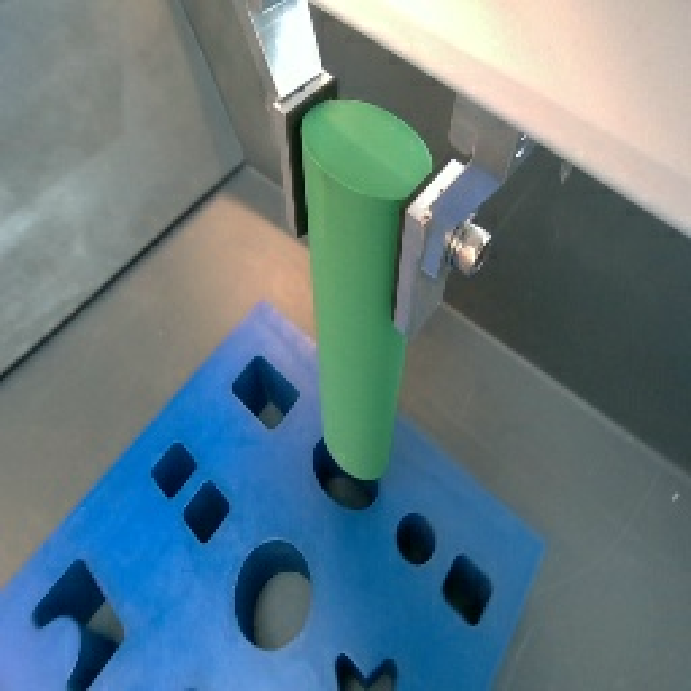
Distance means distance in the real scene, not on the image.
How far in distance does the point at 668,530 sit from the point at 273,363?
0.923ft

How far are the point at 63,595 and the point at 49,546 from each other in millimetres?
23

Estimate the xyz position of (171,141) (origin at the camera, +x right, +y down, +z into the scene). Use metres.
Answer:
(-0.179, -0.164, 0.450)

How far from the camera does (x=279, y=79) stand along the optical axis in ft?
0.41

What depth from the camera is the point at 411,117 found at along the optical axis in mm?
332

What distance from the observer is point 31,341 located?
14.76 inches

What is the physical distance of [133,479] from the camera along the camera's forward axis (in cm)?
26.4

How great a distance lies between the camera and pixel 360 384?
165 millimetres

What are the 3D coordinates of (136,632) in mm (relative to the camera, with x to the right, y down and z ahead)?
(-108, 116, 223)

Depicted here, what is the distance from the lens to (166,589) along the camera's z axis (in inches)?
9.16

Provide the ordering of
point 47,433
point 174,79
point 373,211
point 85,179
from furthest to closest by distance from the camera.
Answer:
1. point 174,79
2. point 85,179
3. point 47,433
4. point 373,211

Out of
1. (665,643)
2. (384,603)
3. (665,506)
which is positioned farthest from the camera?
(665,506)

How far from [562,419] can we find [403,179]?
0.881 ft

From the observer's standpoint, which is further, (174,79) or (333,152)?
(174,79)

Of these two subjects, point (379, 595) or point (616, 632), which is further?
point (616, 632)

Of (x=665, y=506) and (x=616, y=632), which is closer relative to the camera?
(x=616, y=632)

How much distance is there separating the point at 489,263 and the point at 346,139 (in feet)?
0.80

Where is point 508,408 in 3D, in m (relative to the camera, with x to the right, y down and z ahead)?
(0.134, 0.037, 0.329)

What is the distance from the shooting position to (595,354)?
0.31 metres

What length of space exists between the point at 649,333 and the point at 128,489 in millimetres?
347

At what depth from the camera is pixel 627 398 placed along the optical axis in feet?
1.00

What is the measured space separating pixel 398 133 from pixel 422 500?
0.564ft

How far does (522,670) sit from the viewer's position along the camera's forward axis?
249mm
